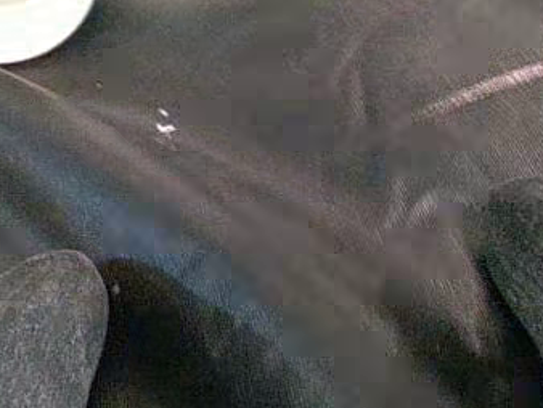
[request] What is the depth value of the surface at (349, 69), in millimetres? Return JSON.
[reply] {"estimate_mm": 130}
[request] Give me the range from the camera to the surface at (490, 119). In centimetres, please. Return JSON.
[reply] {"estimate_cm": 11.9}
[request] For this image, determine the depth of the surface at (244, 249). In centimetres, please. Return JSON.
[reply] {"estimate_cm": 10.4}
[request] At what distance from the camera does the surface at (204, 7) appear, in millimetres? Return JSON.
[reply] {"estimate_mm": 145}
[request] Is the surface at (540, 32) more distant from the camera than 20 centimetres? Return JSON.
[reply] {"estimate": false}
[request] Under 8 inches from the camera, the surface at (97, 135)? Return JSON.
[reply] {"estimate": true}
